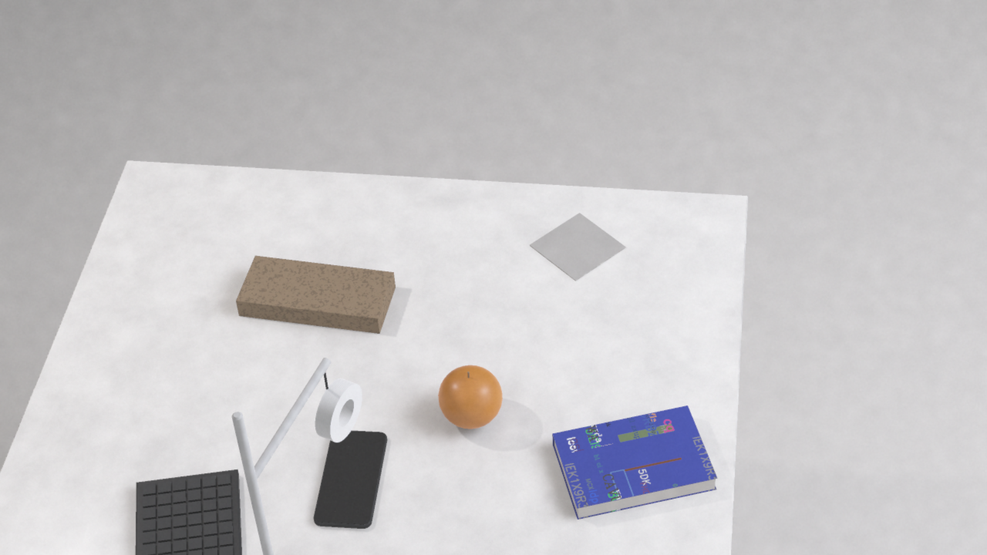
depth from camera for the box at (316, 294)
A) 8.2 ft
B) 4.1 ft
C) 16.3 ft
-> A
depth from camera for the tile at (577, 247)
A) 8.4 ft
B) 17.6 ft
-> A
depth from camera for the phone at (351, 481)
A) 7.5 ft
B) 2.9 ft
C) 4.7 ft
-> A
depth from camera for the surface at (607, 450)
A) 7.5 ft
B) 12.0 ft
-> A
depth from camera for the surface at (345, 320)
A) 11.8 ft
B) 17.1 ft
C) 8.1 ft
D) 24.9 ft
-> C
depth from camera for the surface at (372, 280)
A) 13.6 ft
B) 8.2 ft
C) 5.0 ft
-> B
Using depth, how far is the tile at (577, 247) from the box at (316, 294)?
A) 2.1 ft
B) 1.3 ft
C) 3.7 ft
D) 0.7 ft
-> B
